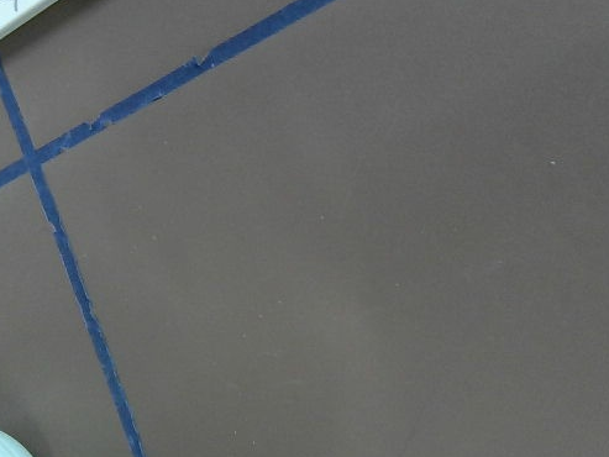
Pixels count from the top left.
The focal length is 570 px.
Is pixel column 58, row 8 in excess of 10 cm from the lens?
yep
Pixel column 305, row 413 is how far from the camera (centimeters)? Answer in a sentence.
The camera is separated from pixel column 305, row 413 by 31.8 cm.
Give the depth of pixel column 236, row 429 relative to the camera. I need it in centimeters. Answer in a sentence.
Pixel column 236, row 429 has a depth from the camera of 33.1 cm.
Estimate depth: pixel column 45, row 274. I need it in centimeters. Answer in a sentence.
The z-distance from the camera to pixel column 45, row 274 is 36.5 cm.
What is the direct line distance between pixel column 293, row 295 and pixel column 58, row 8 (centimeters)? Answer in a sentence.
From pixel column 293, row 295 to pixel column 58, row 8 it is 22.9 cm.
How far off is pixel column 293, row 289 from whoever took this picture (centimeters)? Answer in a sentence.
From the viewpoint of this photo, pixel column 293, row 289 is 31.5 cm away.
